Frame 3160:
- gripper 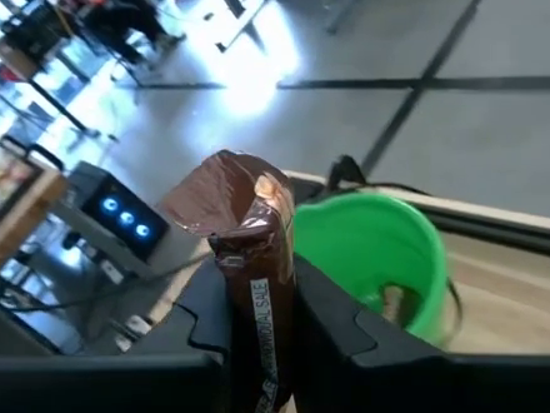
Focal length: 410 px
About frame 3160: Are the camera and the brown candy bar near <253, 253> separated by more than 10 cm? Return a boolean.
False
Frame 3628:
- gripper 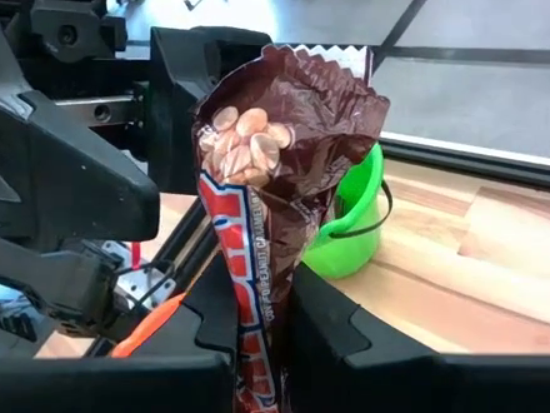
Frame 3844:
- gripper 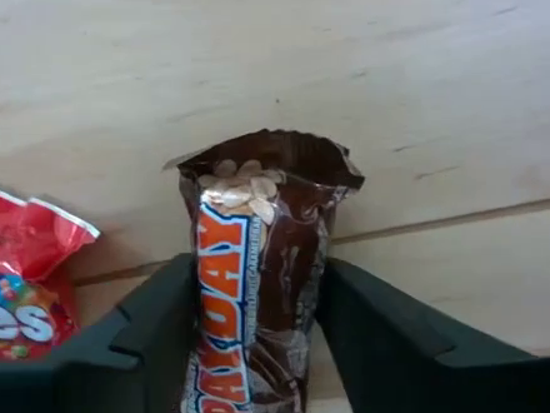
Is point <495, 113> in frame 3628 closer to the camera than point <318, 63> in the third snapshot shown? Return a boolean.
False
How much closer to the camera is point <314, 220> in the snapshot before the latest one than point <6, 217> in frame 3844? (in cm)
2 cm.
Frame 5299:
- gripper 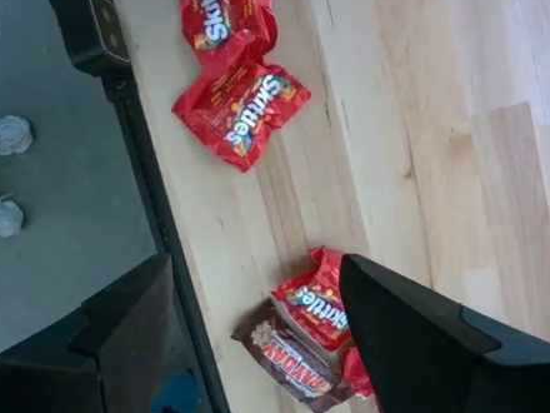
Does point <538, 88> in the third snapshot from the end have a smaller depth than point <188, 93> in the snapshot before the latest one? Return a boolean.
False
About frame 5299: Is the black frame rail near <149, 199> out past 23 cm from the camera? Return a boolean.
True
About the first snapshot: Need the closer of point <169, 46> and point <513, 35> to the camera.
Point <513, 35>.
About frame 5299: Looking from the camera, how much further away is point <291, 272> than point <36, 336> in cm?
About 26 cm.
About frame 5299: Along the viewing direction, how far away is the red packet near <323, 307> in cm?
About 31 cm.
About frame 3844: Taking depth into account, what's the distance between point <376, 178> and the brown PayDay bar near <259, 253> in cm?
About 4 cm.
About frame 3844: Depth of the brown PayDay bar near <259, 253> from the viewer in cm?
About 8 cm.
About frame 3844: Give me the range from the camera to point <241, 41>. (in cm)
About 9 cm.
